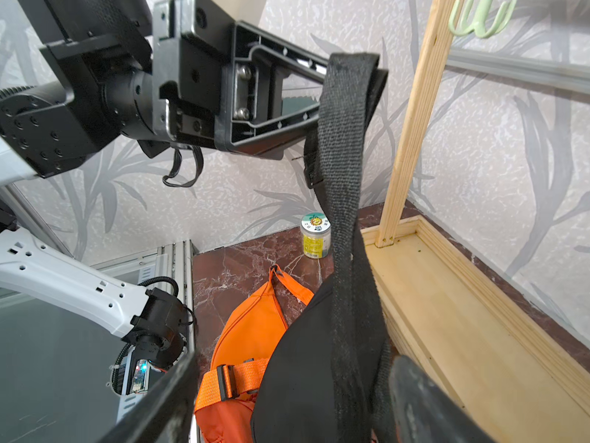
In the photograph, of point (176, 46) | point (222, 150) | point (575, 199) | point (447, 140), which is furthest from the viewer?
point (447, 140)

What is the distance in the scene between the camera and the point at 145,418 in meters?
0.063

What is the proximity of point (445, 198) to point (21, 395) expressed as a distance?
3.454 feet

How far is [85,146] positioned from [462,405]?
1.939 feet

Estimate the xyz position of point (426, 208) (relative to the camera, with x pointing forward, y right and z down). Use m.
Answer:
(0.813, 0.429, -0.040)

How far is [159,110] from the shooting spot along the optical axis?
5.27 inches

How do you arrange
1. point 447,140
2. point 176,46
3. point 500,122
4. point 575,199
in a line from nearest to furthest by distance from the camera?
point 176,46
point 575,199
point 500,122
point 447,140

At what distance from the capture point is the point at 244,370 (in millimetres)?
382

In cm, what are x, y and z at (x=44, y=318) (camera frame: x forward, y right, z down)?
(55.6, -57.0, 20.5)

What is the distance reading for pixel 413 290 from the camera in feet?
1.876

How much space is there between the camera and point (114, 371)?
466mm

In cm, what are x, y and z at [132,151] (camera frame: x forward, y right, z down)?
(56.0, -36.9, -14.8)

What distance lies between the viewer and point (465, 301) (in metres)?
0.544

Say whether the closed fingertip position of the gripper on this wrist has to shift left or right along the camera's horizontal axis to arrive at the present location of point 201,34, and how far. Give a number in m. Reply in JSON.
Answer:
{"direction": "left", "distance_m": 0.046}

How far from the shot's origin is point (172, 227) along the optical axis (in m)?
0.696

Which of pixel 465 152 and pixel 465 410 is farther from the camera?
pixel 465 152

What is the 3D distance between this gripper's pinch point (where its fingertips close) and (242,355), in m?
0.421

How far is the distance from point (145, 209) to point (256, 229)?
314mm

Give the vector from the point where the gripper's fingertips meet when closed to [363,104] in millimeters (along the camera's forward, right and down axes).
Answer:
(13, 30, -98)

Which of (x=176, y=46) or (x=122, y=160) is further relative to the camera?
(x=122, y=160)

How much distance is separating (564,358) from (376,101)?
1.843ft

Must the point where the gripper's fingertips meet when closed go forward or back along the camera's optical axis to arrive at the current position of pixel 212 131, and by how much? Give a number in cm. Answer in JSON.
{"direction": "forward", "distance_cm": 6.1}

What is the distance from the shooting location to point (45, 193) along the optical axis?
1.789 ft

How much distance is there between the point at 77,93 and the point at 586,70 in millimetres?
692

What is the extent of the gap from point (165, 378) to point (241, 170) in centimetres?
62.9

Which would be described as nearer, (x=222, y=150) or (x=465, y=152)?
(x=222, y=150)

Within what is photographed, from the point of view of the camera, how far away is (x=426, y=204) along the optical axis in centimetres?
81.6
